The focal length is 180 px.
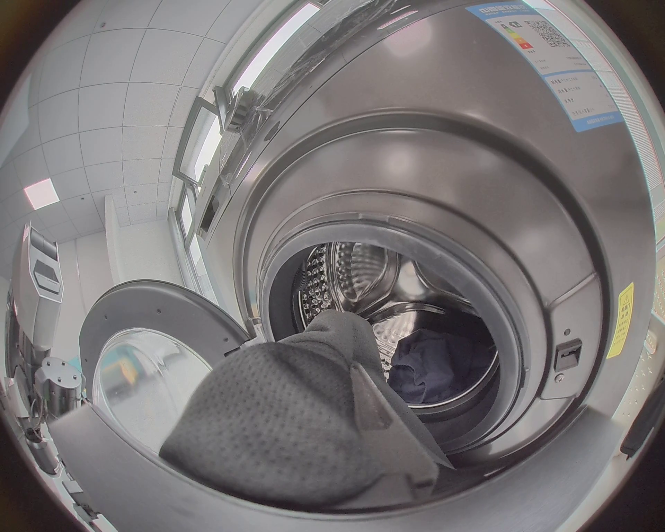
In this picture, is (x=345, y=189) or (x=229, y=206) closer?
(x=345, y=189)

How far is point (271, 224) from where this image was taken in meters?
0.199

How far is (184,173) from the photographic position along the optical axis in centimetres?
208.2

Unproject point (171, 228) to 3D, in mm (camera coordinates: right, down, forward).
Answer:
(-3357, -787, 2924)

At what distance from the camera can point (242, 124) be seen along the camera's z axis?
0.526 ft

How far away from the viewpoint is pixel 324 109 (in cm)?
11.1

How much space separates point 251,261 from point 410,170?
22.4 cm

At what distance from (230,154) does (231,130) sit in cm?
3.0

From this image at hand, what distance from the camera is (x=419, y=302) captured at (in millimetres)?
395

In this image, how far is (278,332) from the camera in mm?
270

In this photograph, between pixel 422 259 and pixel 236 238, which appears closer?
pixel 422 259

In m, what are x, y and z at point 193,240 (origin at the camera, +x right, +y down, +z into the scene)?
(-2.551, -0.469, 2.774)

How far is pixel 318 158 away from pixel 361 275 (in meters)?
0.381

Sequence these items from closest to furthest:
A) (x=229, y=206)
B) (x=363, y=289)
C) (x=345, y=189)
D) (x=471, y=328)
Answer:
(x=345, y=189) → (x=229, y=206) → (x=471, y=328) → (x=363, y=289)

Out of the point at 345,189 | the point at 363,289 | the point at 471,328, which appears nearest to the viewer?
the point at 345,189

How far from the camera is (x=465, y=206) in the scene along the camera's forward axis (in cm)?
8.9

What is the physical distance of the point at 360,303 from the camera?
511 mm

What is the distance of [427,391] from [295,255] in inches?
11.26

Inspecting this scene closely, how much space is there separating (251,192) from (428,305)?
0.411m

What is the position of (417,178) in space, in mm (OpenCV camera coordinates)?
(53, -55, 100)

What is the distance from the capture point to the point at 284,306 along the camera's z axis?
27.2 cm

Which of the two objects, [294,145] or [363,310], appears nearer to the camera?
[294,145]

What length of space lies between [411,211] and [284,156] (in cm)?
12.3
